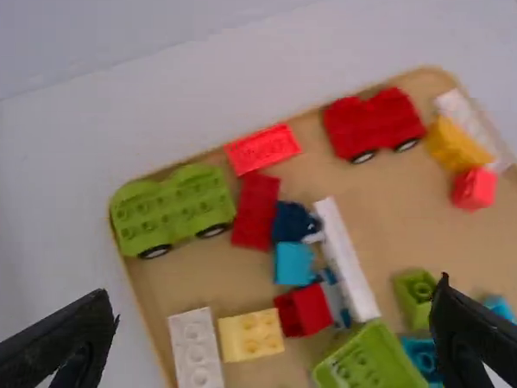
required lateral move for the red brick seen at column 304, row 308: right
L/R offset from the gripper to the white block seen at column 195, row 353: left 5.8 cm
axial distance tip to the white block seen at column 195, row 353: 10.2 cm
the slope seen at column 457, row 146 fingertip range: 29.5 cm
the red cube seen at column 475, row 190 approach depth from the gripper tips: 20.0 cm
